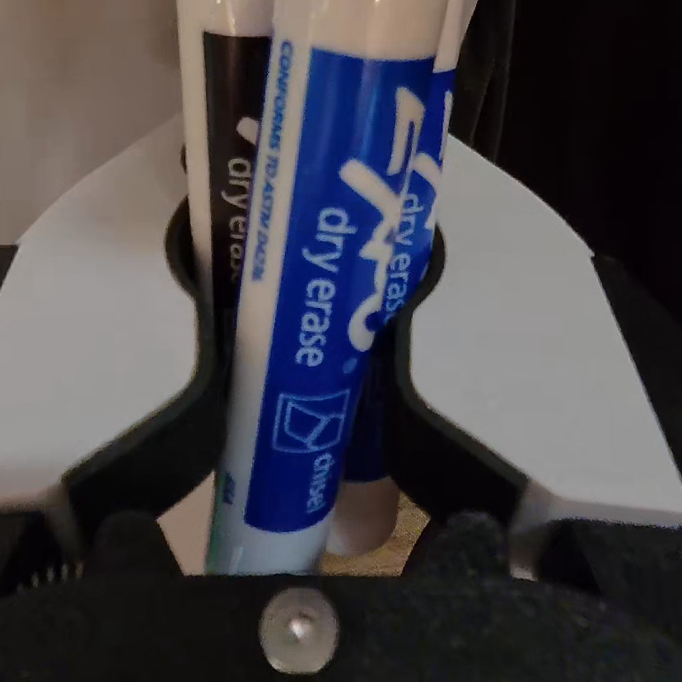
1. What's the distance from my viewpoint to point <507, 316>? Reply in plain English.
Point <507, 316> sits 0.086 m from the camera.
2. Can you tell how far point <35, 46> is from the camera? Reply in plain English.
The distance from the camera to point <35, 46> is 0.144 m.
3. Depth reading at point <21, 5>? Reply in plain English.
From where the picture was taken, point <21, 5> is about 0.137 m away.
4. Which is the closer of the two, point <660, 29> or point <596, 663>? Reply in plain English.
In the comparison between point <660, 29> and point <596, 663>, the closer to the camera is point <596, 663>.
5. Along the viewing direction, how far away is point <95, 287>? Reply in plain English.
Point <95, 287> is at a depth of 0.086 m.
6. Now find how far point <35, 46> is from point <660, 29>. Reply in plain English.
distance from point <660, 29> to point <35, 46> is roughly 0.190 m
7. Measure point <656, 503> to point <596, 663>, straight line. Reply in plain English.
As the crow flies, point <656, 503> to point <596, 663> is 0.019 m.
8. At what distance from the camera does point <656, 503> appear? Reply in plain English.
In this image, the depth of point <656, 503> is roughly 0.070 m.
